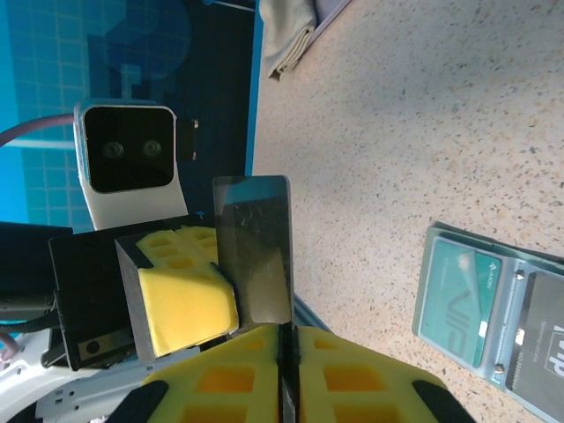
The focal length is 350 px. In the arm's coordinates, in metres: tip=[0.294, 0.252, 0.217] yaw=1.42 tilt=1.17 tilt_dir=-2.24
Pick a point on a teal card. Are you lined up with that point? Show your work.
Teal card: pixel (458, 295)
Spot straight below the gripper: right of the picture
Error right in the picture ≈ -0.100 m
Error up in the picture ≈ -0.026 m
Picture right, in the arm's axes = (cos(yaw), sin(yaw)) = (cos(1.42), sin(1.42)) = (0.150, 0.989)
Picture up, in the arm's axes = (-sin(yaw), cos(yaw)) = (-0.989, 0.150)
Move = error right × picture right + error up × picture up = -0.100 × (0.150, 0.989) + (-0.026) × (-0.989, 0.150) = (0.011, -0.103) m
New position = tip + move = (0.294, 0.252) + (0.011, -0.103) = (0.305, 0.149) m
Length of the move = √(0.011² + (-0.103)²) = 0.104 m
Lined up (within 0.02 m)? 0.104 ≥ 0.02, so no
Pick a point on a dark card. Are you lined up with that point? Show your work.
Dark card: pixel (538, 327)
Spot straight below the gripper: right of the picture
Error right in the picture ≈ -0.044 m
Error up in the picture ≈ -0.036 m
Picture right, in the arm's axes = (cos(yaw), sin(yaw)) = (cos(1.42), sin(1.42)) = (0.150, 0.989)
Picture up, in the arm's axes = (-sin(yaw), cos(yaw)) = (-0.989, 0.150)
Move = error right × picture right + error up × picture up = -0.044 × (0.150, 0.989) + (-0.036) × (-0.989, 0.150) = (0.029, -0.049) m
New position = tip + move = (0.294, 0.252) + (0.029, -0.049) = (0.323, 0.203) m
Length of the move = √(0.029² + (-0.049)²) = 0.057 m
Lined up (within 0.02 m)? 0.057 ≥ 0.02, so no
